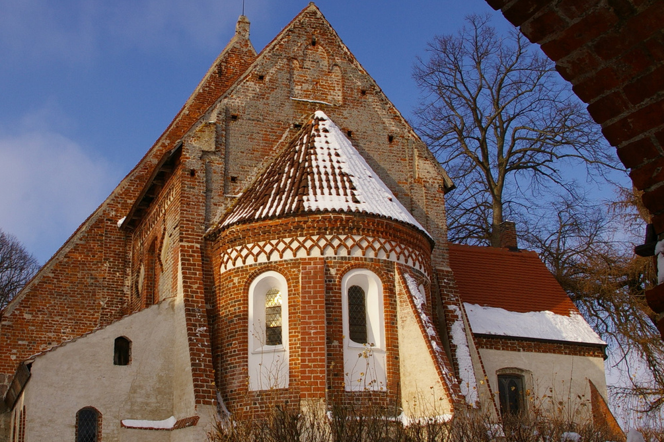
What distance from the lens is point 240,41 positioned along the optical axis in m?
25.0

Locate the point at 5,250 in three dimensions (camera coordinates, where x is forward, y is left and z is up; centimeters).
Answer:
(3756, 1579, -144)

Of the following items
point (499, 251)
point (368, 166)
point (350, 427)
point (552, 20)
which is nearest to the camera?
point (552, 20)

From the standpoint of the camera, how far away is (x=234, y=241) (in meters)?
16.1

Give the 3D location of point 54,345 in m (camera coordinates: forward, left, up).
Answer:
(17.31, 6.16, -2.78)

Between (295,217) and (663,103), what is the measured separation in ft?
39.5

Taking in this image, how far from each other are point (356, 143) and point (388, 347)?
5.87 m

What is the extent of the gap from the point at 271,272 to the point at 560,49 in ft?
39.2

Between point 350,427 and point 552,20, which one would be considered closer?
point 552,20

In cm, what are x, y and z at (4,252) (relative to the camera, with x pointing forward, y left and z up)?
(3743, 1580, -150)

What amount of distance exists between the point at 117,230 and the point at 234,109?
5.88 meters

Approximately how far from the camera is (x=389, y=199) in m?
17.0

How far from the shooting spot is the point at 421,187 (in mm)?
19952

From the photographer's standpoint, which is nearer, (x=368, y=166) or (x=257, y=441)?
(x=257, y=441)

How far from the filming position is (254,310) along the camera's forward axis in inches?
615

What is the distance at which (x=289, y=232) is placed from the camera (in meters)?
15.6

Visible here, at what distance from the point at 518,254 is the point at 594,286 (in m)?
2.33

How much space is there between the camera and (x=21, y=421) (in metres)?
17.2

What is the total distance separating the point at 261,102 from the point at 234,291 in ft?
16.9

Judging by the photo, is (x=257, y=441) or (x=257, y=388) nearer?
(x=257, y=441)

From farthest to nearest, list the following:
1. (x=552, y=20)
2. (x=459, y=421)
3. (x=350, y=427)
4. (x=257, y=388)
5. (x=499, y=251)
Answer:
(x=499, y=251) → (x=257, y=388) → (x=459, y=421) → (x=350, y=427) → (x=552, y=20)

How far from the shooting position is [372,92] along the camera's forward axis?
20.2 m

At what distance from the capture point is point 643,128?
3.83 meters
